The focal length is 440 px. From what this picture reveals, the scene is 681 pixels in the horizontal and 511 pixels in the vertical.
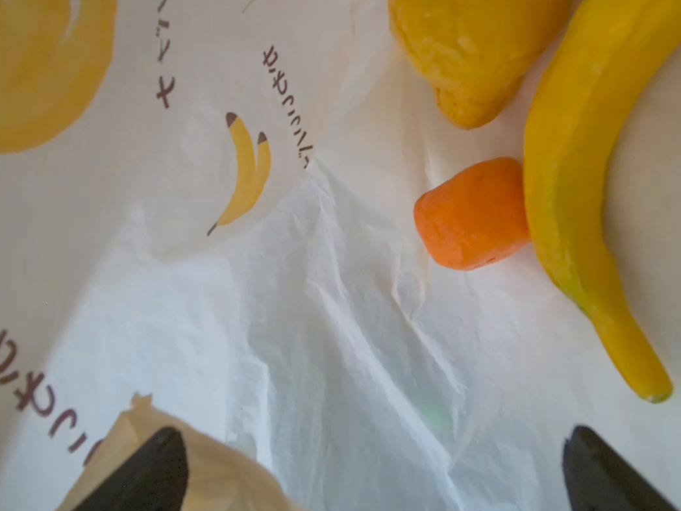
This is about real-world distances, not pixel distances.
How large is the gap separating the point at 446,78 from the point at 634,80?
0.065 metres

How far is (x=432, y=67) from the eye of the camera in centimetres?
16.3

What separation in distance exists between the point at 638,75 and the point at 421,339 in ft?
0.689

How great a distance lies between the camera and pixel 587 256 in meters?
0.158

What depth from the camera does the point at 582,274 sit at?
15.9cm

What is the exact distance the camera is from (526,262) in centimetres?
22.4

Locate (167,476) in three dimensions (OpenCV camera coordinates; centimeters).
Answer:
(-3.6, 4.3, 10.1)

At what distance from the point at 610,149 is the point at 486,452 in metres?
0.194

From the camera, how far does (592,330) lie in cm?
20.1

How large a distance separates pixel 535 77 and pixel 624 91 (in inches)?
1.92

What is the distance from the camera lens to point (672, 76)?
4.99 inches

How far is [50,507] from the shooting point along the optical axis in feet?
0.548

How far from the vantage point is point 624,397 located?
192mm

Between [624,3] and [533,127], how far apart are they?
49mm

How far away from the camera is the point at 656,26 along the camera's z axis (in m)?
0.107

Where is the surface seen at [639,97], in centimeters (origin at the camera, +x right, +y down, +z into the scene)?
(10.5, -5.1, 13.9)

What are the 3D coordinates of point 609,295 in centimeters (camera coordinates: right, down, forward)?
(10.1, 1.4, 15.8)
